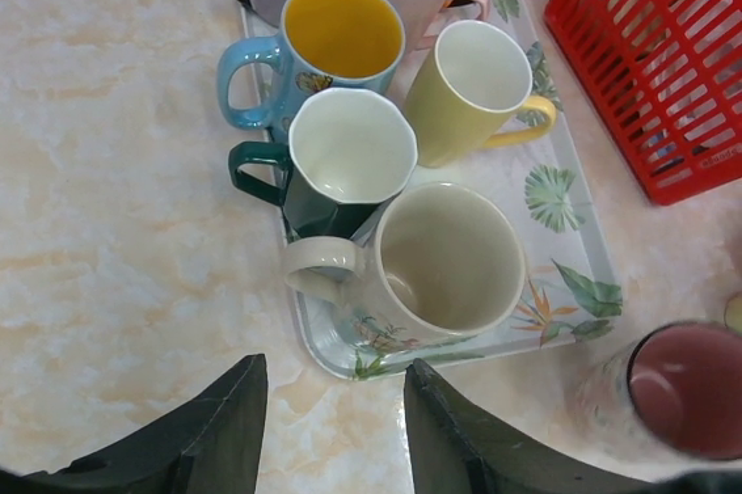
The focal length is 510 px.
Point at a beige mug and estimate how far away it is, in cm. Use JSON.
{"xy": [437, 273], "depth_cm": 37.5}
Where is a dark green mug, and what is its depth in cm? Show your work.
Position in the image: (346, 157)
Opposite edges: (277, 205), (392, 103)
Apparent size = √((392 − 277)² + (205 − 103)²) = 154 px
Physical size ≈ 10.9 cm
Distance from the camera = focal length × physical size ÷ apparent size = 510 × 10.9 ÷ 154 = 36.1 cm
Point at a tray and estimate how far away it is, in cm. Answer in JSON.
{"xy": [572, 302], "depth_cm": 47.2}
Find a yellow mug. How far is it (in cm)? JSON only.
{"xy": [472, 83], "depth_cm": 41.0}
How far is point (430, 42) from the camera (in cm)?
44.8
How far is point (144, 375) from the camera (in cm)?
36.8
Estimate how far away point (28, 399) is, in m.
0.345
